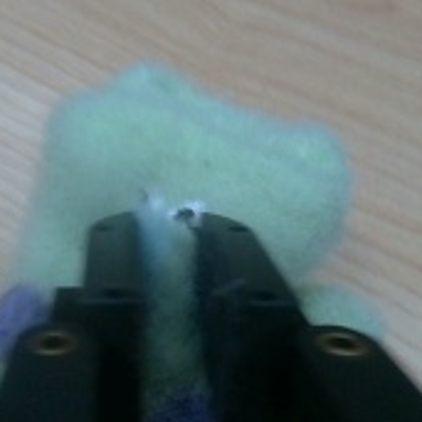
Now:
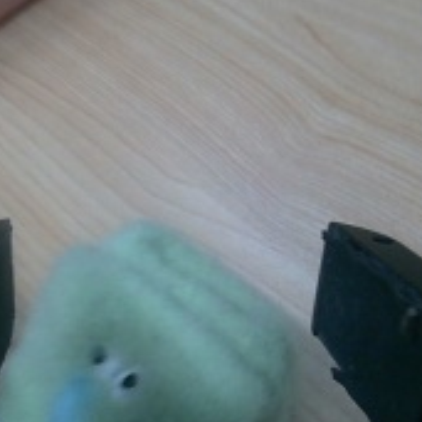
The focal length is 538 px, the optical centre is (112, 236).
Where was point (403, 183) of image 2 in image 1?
[323, 60]
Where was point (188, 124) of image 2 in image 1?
[109, 19]
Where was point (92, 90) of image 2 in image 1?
out of view
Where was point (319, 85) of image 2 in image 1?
out of view
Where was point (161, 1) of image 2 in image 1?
out of view
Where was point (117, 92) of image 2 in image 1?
out of view
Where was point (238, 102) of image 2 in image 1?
out of view
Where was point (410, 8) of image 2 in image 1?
out of view
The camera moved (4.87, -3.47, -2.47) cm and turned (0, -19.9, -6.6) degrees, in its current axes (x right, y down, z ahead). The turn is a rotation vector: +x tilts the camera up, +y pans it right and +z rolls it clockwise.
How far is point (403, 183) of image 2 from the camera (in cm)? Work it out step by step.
In image 1: (323, 60)
Lens distortion: small
Without the rotation = (323, 60) rotated by (0, 19.9, 6.6) degrees = (611, 61)
Disparity in x = 611 − 403 = 208 px
Pixels from centre = 611 − 112 = 499 px
Depth = (focal length × move right − pixels from centre × move ahead) / disparity = (538 × 4.87 − 499 × (-2.47)) / 208 = (2620.06 − (-1232.53)) / 208 = 3852.59 / 208 = 18.5 cm
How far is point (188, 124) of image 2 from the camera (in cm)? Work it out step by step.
In image 1: (109, 19)
Lens distortion: small
Without the rotation = (109, 19) rotated by (0, 19.9, 6.6) degrees = (331, 16)
Disparity in x = 331 − 188 = 143 px
Pixels from centre = 331 − 112 = 219 px
Depth = (focal length × move right − pixels from centre × move ahead) / disparity = (538 × 4.87 − 219 × (-2.47)) / 143 = (2620.06 − (-540.93)) / 143 = 3160.99 / 143 = 22.1 cm
